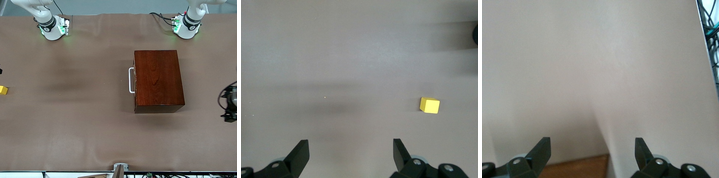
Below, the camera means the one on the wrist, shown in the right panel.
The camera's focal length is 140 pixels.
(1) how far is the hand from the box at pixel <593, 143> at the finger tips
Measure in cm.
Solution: Around 32.4 cm
